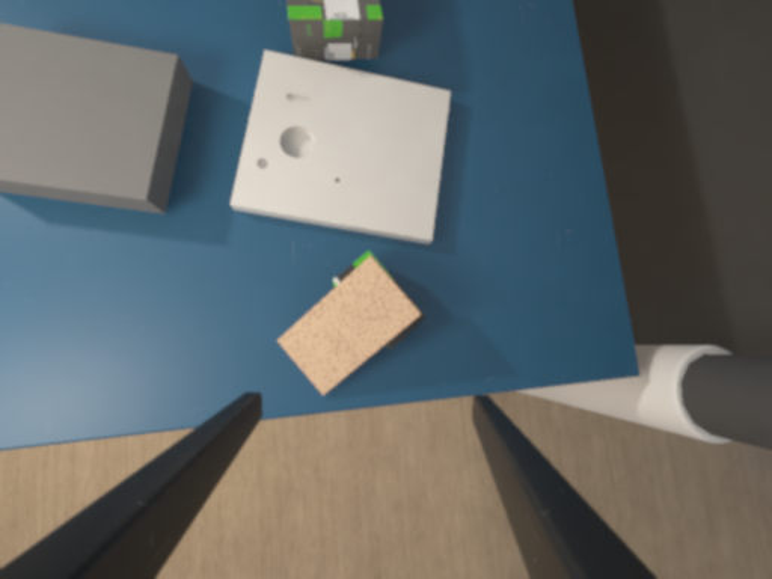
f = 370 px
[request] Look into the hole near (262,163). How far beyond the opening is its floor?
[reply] 0.4 cm
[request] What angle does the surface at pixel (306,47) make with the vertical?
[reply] 0 degrees
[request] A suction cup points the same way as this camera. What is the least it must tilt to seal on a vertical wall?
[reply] 79 degrees
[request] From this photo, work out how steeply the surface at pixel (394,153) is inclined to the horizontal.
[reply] 0 degrees
